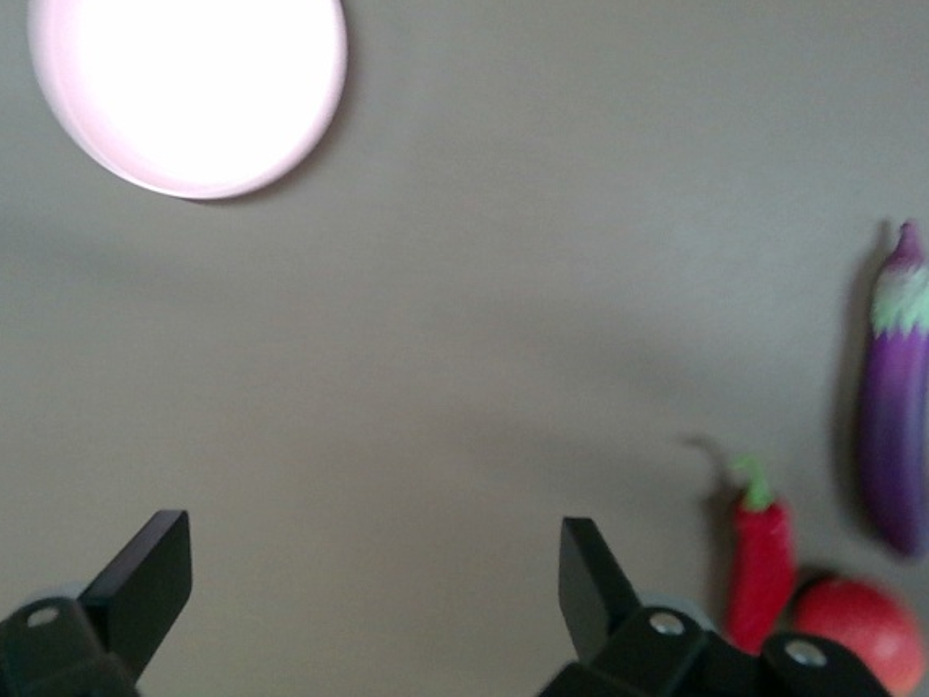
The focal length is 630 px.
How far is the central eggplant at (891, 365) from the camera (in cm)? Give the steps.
Real size ~ 22.0 cm
Edges: (891, 253), (891, 547)
Apparent size = 547 - 253 = 294 px
Distance from the camera = focal length * real size / apparent size = 630 * 22.0 / 294 = 47.1 cm
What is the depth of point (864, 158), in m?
0.43
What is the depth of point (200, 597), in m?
0.50
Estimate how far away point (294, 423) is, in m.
0.47
